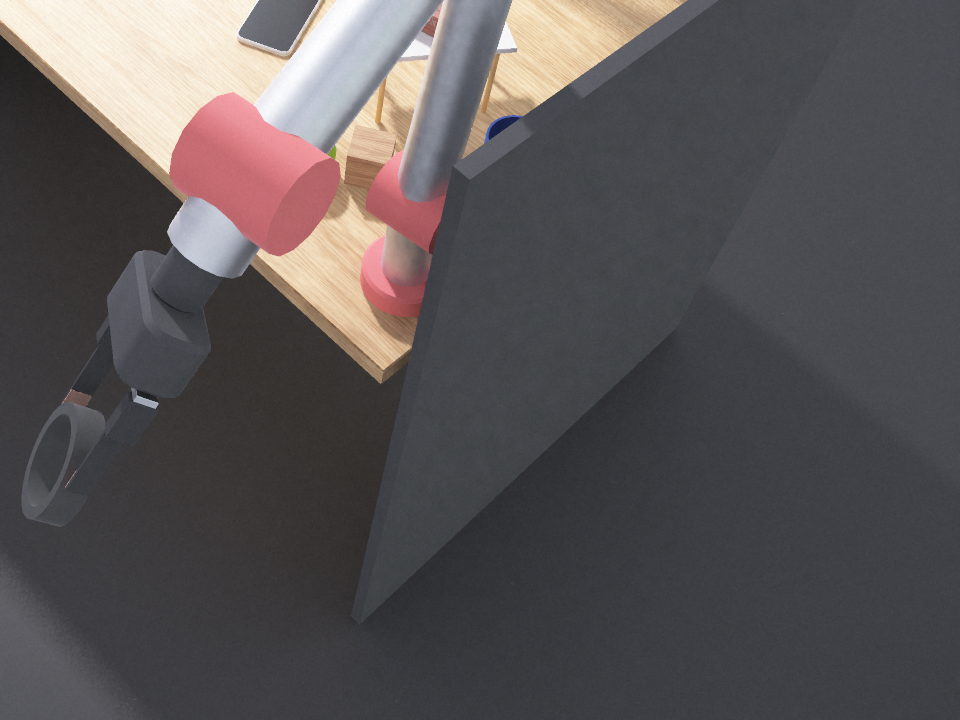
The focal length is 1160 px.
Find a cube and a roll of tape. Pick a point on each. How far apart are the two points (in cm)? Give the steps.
Cube: at (368, 155), depth ≈ 143.0 cm
Roll of tape: at (52, 461), depth ≈ 95.4 cm
Difference in the image plane ≈ 39.9 cm
Depth difference = 143.0 - 95.4 = 47.6 cm
Total distance = √(difference in the image plane² + depth difference²) = √(39.9² + 47.6²) = 62.1 cm
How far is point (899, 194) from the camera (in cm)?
267.6
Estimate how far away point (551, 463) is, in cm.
214.5
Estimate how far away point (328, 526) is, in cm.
200.4
